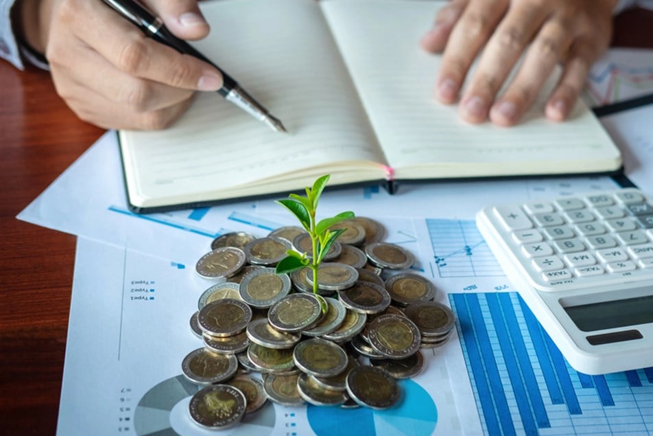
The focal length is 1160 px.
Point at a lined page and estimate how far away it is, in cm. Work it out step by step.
Location: (436, 123)
Edge pixels: (320, 2), (614, 167)
Size in pixels = sqrt((614 - 320)**2 + (167 - 2)**2) = 337 px
Actual size ~ 19.7 cm
Depth = focal length * actual size / size in pixels = 1160 * 19.7 / 337 = 67.8 cm
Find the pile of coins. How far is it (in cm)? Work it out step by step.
Location: (309, 325)
Edge pixels: (185, 357), (449, 307)
Size in pixels = sqrt((449 - 185)**2 + (357 - 307)**2) = 269 px
Actual size ~ 12.2 cm
Depth = focal length * actual size / size in pixels = 1160 * 12.2 / 269 = 52.6 cm
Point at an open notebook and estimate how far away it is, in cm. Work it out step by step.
Location: (337, 110)
Edge pixels: (123, 130), (601, 126)
Size in pixels = sqrt((601 - 123)**2 + (130 - 126)**2) = 478 px
Actual size ~ 27.2 cm
Depth = focal length * actual size / size in pixels = 1160 * 27.2 / 478 = 66.0 cm
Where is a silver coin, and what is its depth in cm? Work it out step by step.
Location: (208, 366)
Edge pixels: (181, 365), (236, 367)
Size in pixels = sqrt((236 - 181)**2 + (367 - 365)**2) = 55 px
Actual size ~ 2.4 cm
Depth = focal length * actual size / size in pixels = 1160 * 2.4 / 55 = 50.6 cm
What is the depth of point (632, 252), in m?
0.580
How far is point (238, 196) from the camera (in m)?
0.607
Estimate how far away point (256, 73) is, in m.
0.688
